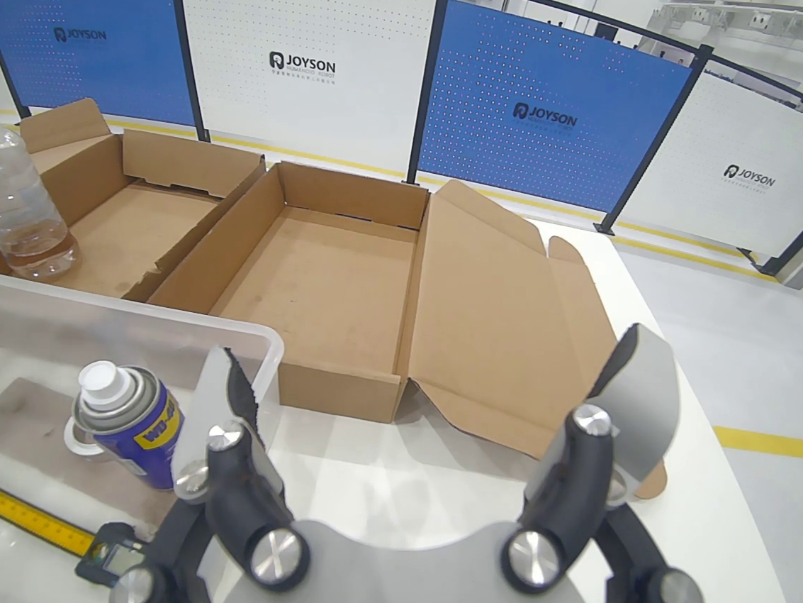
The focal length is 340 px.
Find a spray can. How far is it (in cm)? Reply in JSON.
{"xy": [137, 423], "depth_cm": 17.3}
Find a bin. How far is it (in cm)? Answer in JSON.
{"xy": [137, 318], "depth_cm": 22.3}
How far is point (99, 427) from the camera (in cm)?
16.5
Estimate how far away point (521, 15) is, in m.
1.754
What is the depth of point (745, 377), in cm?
157.8
